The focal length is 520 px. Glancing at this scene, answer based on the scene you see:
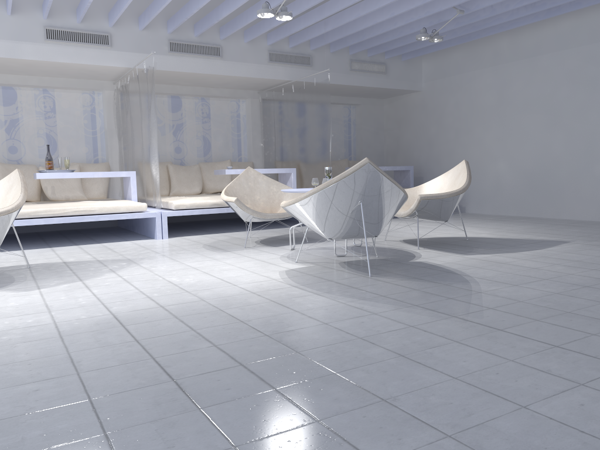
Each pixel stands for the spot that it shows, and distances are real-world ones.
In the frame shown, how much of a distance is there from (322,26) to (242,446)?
244 inches

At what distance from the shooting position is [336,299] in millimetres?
2753

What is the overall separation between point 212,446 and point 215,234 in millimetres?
4743

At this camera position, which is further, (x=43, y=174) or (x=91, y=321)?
(x=43, y=174)

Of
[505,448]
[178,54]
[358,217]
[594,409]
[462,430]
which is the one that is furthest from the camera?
[178,54]

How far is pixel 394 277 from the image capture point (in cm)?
328

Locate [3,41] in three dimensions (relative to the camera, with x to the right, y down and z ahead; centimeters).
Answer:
(-320, -198, 560)

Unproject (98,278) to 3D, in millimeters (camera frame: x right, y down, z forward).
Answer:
(-1353, 360, 3492)

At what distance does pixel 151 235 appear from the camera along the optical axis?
19.0 ft

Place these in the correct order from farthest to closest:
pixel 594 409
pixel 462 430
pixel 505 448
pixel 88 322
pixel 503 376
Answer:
pixel 88 322, pixel 503 376, pixel 594 409, pixel 462 430, pixel 505 448

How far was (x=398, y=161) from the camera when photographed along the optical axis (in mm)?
9352

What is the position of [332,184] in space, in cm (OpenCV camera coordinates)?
(21, -26, 332)

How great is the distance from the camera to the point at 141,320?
2.44m

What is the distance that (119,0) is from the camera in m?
5.61

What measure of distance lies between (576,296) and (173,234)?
446cm

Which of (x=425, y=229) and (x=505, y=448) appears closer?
(x=505, y=448)

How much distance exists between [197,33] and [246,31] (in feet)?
2.32

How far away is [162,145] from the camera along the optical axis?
305 inches

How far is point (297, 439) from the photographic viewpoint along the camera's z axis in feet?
4.29

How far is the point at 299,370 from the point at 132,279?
1.99m

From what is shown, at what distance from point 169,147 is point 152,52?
2526mm

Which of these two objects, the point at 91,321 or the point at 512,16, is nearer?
the point at 91,321

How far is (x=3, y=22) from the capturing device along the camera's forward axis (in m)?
5.59
